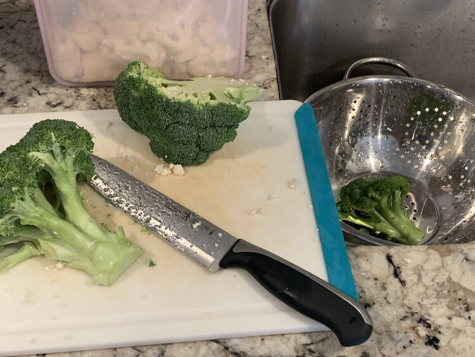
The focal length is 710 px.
| est. distance the chef's knife seen at (232, 253) to the black knife handle seen at (304, 292) | 7 centimeters |
| measured distance the broccoli crown seen at (182, 111) to the teal edge of cutting board seen at (323, 203) | 15 centimeters |
| distance camera to the pale green broccoli stem seen at (73, 196) | 60 centimeters |
| the chef's knife z-depth | 60 centimeters |
| depth order point (14, 48) vs the broccoli crown seen at (182, 111) - farther | Point (14, 48) |
| point (96, 112) observed depth | 71 centimeters |
| depth at the teal edge of cutting board | 65 centimeters |
| point (100, 87)/the black knife handle seen at (304, 292) farther from lens | Point (100, 87) |
